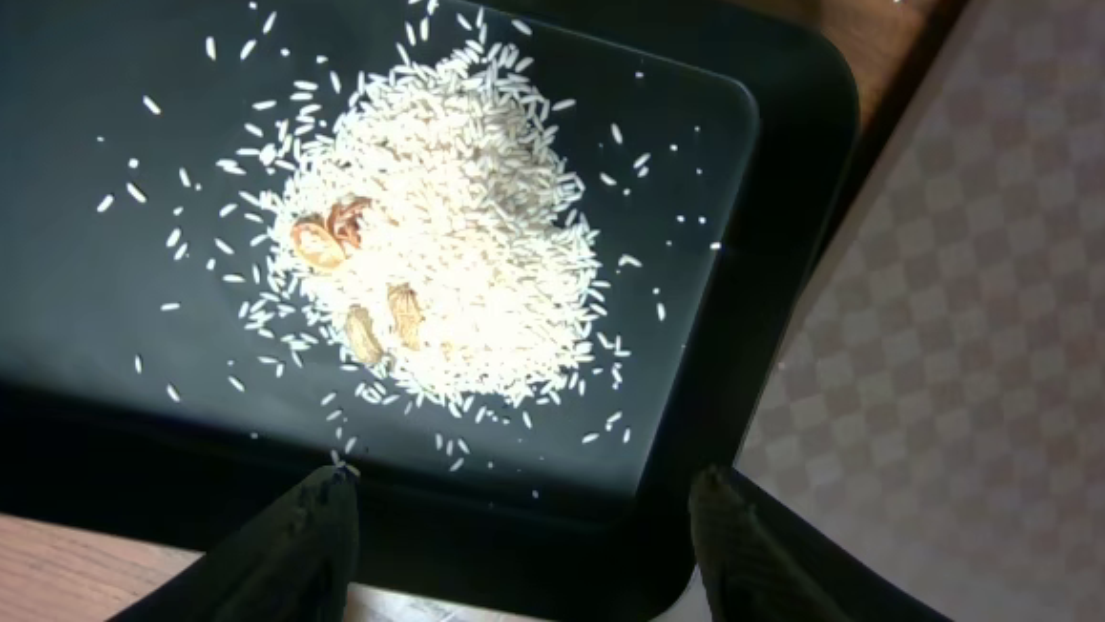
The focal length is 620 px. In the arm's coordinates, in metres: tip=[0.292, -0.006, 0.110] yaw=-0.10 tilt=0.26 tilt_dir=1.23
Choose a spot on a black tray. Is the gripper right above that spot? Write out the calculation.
Black tray: at (63, 447)
Spot straight below the gripper: (496, 315)
Offset right in the picture ~ -0.142 m
Offset up in the picture ~ -0.045 m
Picture right, in the arm's axes = (cos(yaw), sin(yaw)) = (cos(-0.10), sin(-0.10)) = (0.995, -0.100)
Picture up, in the arm's axes = (-sin(yaw), cos(yaw)) = (0.100, 0.995)
Move = offset right * picture right + offset up * picture up = -0.142 * (0.995, -0.100) + (-0.045) * (0.100, 0.995) = (-0.146, -0.031) m
New position = tip + move = (0.292, -0.006) + (-0.146, -0.031) = (0.146, -0.037) m
Distance to move = sqrt((-0.146)**2 + (-0.031)**2) = 0.149 m
Lined up (within 0.02 m)? 0.149 >= 0.02, so no
